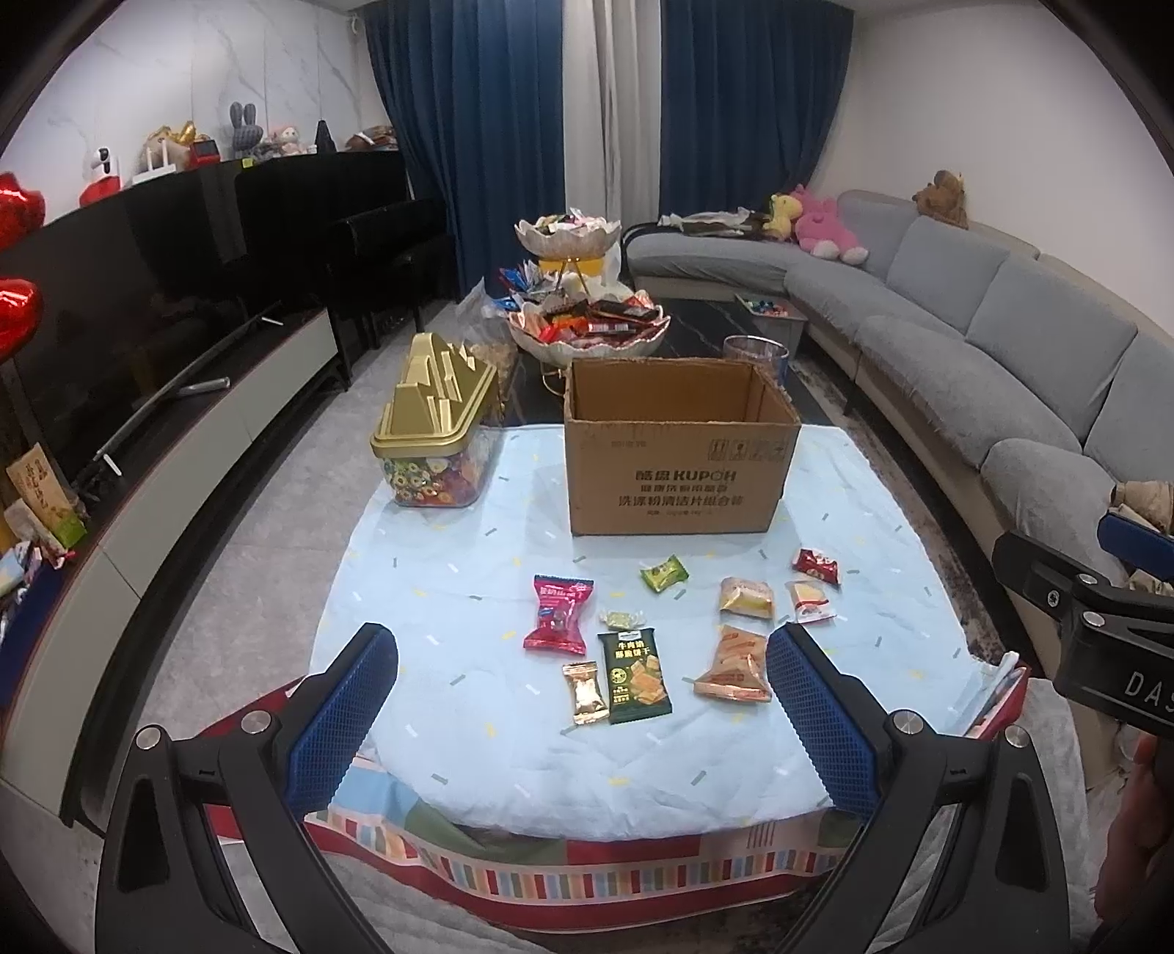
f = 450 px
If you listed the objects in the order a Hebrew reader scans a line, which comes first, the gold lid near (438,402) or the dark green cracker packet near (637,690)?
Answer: The dark green cracker packet.
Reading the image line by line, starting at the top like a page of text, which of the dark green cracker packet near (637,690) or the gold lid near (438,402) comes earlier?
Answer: The gold lid.
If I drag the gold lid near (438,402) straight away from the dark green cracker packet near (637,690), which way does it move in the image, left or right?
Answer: Left.
